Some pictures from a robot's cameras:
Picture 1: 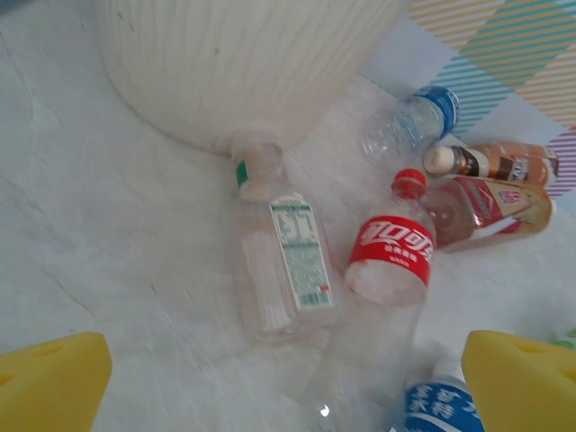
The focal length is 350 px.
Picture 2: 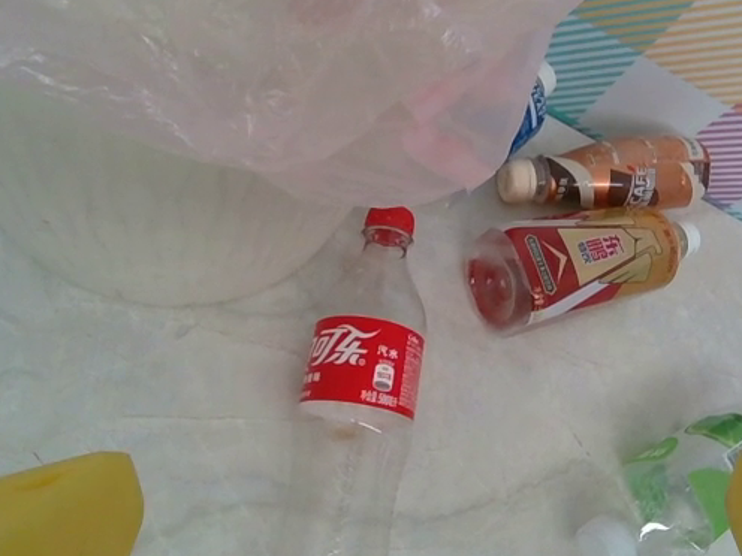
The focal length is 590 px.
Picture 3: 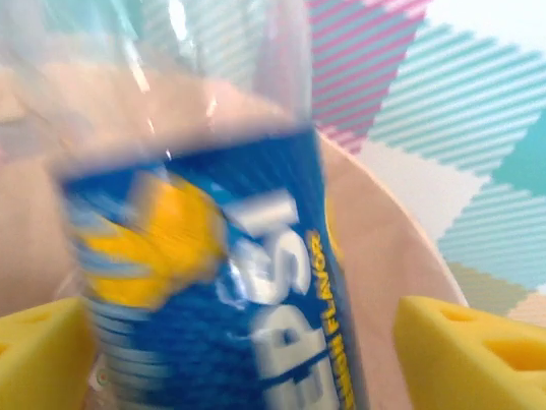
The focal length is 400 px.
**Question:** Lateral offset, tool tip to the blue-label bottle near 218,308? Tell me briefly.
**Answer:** 0.5 centimeters to the left, roughly.

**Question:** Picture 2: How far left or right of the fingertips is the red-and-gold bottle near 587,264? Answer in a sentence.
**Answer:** My estimate is 9.9 centimeters to the right.

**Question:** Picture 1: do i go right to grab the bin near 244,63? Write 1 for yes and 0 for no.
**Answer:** 0

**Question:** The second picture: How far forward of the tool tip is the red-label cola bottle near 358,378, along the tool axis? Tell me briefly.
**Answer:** 16.9 centimeters or so.

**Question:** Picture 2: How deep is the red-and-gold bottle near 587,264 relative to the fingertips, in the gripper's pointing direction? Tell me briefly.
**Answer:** The red-and-gold bottle near 587,264: 26.2 centimeters.

